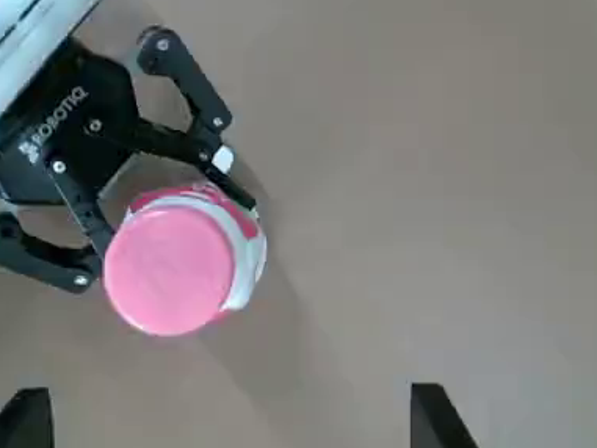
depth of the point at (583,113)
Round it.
Roughly 39 cm.
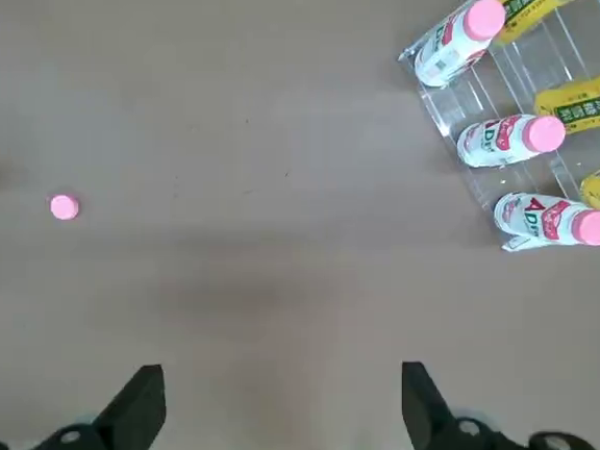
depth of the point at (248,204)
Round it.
Roughly 65 cm.
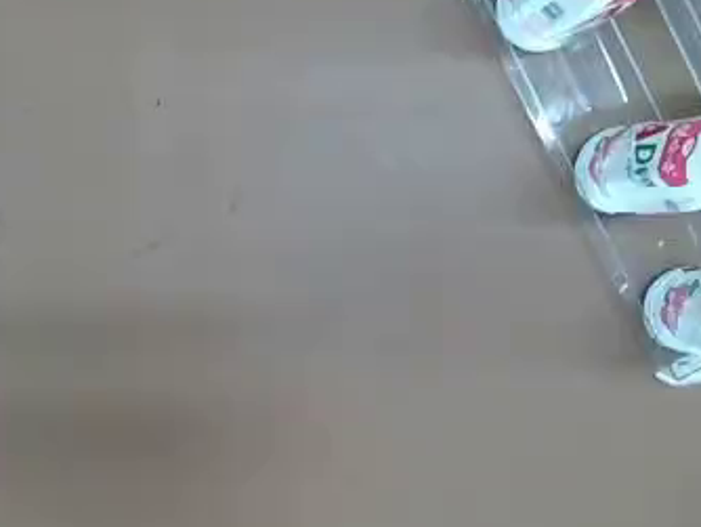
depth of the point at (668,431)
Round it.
Roughly 69 cm.
